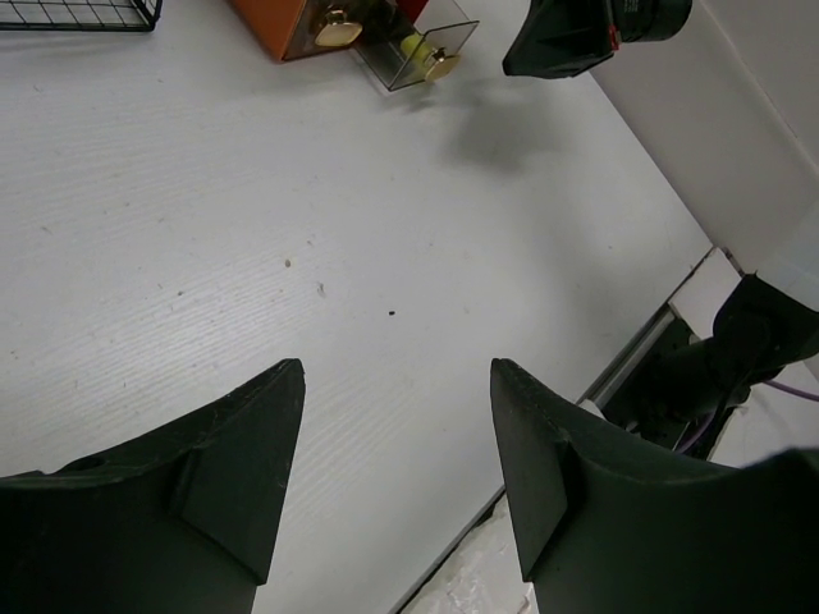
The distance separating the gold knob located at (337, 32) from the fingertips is 34 centimeters.
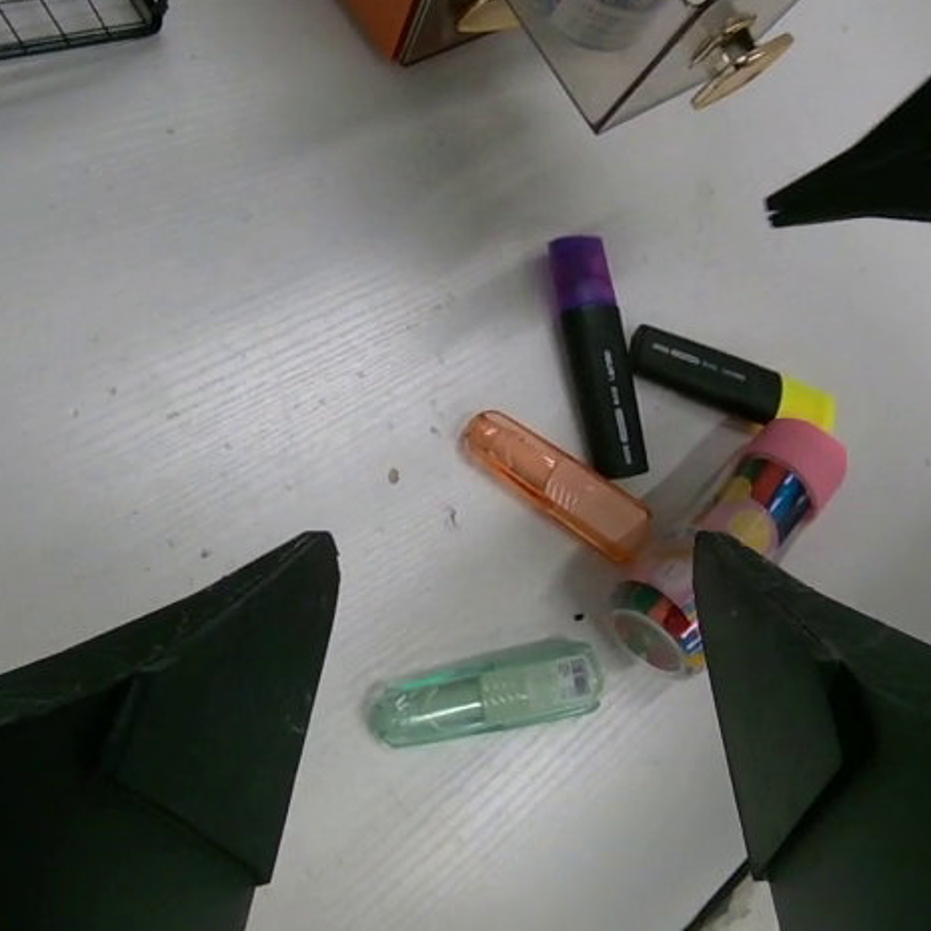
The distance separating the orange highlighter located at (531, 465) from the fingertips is 16 centimeters.
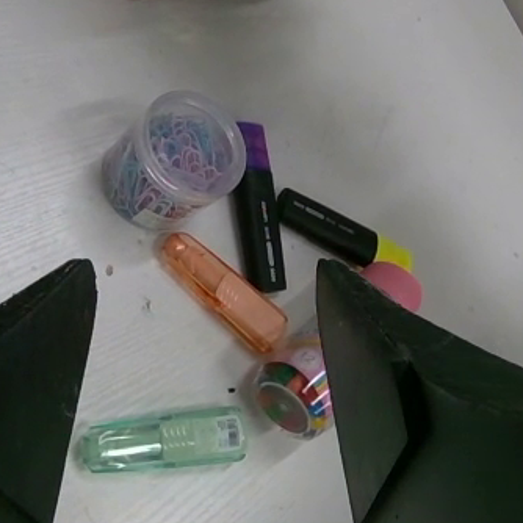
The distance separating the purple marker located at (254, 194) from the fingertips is 22 centimeters.
